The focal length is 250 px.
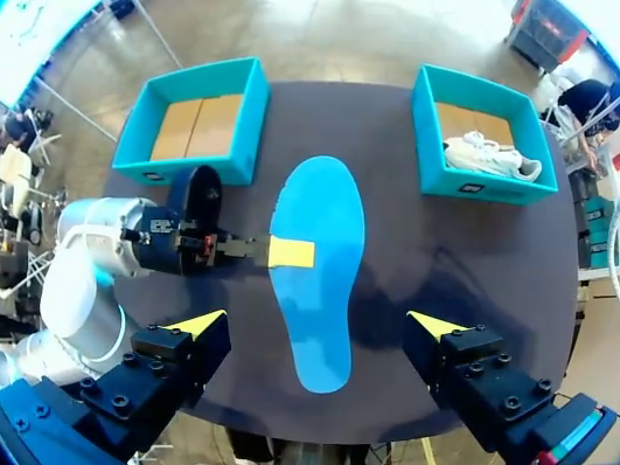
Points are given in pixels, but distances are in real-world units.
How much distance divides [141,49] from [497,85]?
3.683 metres

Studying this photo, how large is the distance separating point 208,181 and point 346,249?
0.154 m

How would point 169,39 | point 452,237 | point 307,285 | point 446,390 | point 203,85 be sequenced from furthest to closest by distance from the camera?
point 169,39, point 203,85, point 452,237, point 307,285, point 446,390

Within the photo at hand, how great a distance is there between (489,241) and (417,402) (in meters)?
0.442

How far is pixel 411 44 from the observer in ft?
5.212

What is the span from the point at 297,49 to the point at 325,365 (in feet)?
7.145

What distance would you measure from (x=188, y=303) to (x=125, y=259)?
37.5 cm

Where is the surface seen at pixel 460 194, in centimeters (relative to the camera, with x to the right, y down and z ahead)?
(35.7, -8.9, 50.1)

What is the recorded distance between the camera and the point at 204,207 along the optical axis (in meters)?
0.229

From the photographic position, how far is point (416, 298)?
0.500 m

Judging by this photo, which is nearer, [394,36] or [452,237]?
[452,237]

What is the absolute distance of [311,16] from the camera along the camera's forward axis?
1.722 m

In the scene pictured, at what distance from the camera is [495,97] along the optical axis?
47.1cm

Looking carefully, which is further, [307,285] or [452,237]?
[452,237]

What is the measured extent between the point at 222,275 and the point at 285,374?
0.895ft

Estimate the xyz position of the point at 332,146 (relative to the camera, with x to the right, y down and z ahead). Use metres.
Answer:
(0.054, -0.210, 0.576)

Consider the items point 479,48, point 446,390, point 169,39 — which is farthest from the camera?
point 169,39

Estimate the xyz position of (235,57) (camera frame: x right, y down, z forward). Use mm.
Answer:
(-666, -1510, 1676)

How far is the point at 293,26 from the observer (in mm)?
1708

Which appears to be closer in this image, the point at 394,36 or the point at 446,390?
the point at 446,390

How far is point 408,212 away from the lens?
534 mm

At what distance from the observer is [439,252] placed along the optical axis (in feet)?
1.679

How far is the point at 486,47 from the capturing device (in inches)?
61.07
